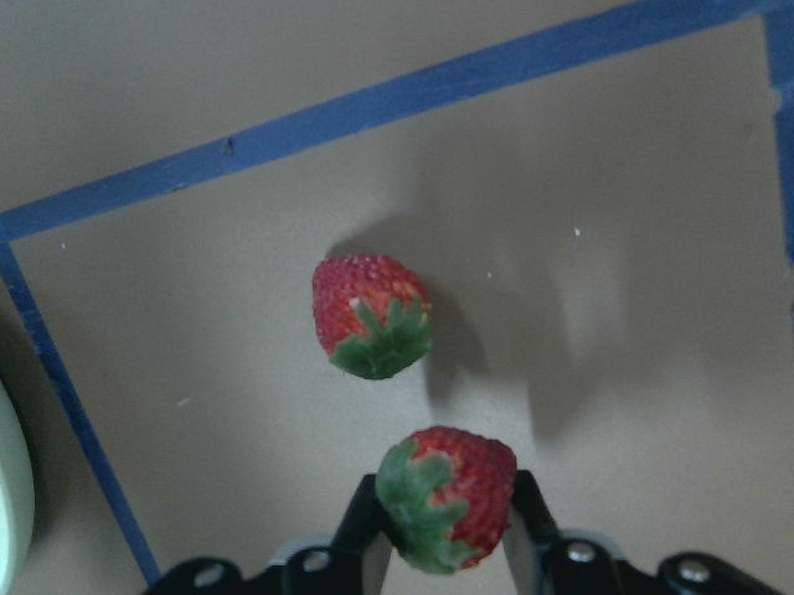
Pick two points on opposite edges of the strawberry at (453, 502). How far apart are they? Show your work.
Physical size ≈ 3.0 cm
Edge pixels: (376, 489), (507, 512)
Apparent size = √((507 - 376)² + (512 - 489)²) = 133 px
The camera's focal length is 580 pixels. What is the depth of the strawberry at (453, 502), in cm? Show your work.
Distance from the camera = focal length · physical size / apparent size = 580 · 3.0 / 133 = 13.1 cm
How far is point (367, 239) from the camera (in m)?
0.162
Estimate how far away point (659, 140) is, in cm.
13.5
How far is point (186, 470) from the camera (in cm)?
20.9
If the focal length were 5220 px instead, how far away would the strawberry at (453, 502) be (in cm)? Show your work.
Distance from the camera = focal length · physical size / apparent size = 5220 · 3.0 / 133 = 117.7 cm
